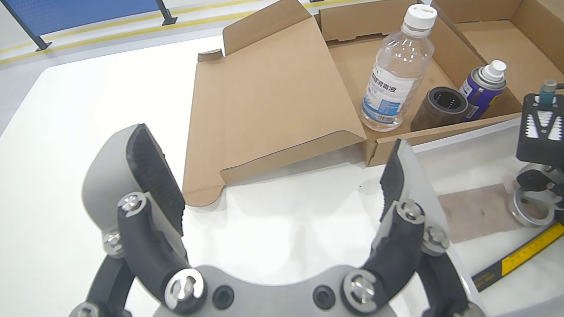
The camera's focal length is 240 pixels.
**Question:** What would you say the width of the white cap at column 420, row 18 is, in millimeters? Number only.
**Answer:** 31

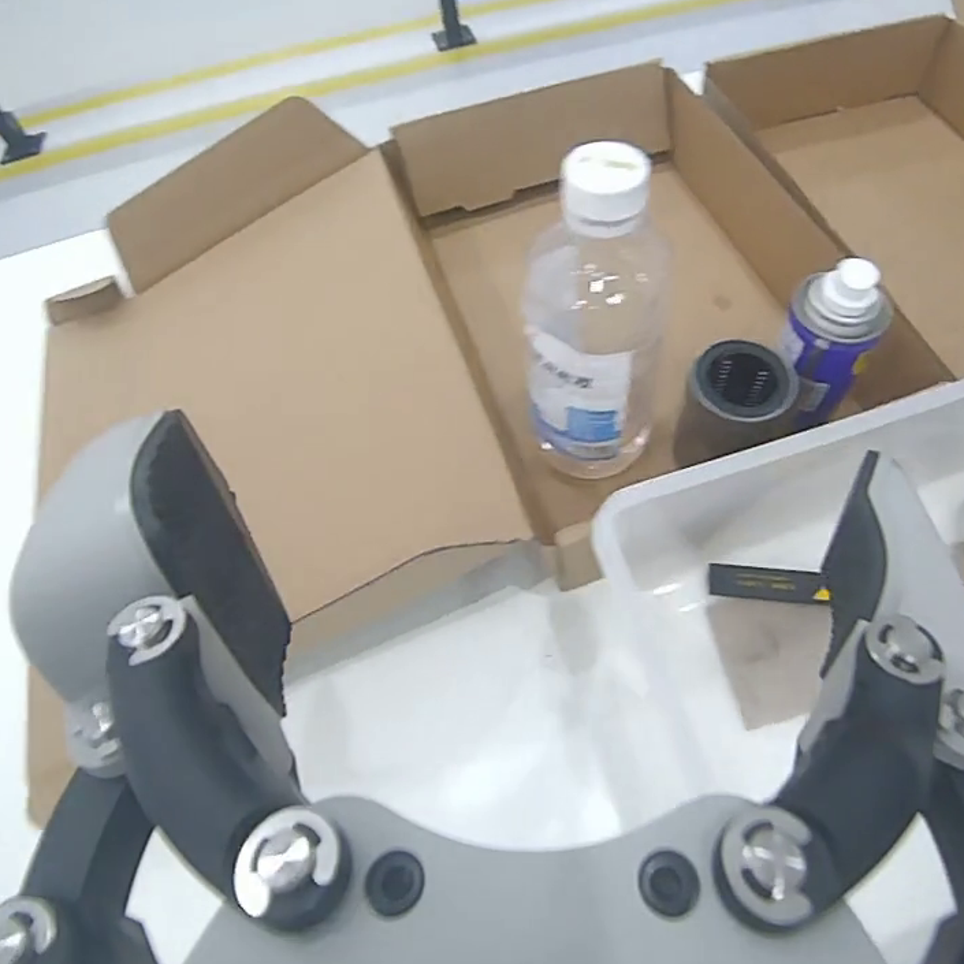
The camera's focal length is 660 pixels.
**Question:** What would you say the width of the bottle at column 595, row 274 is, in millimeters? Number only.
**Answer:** 58

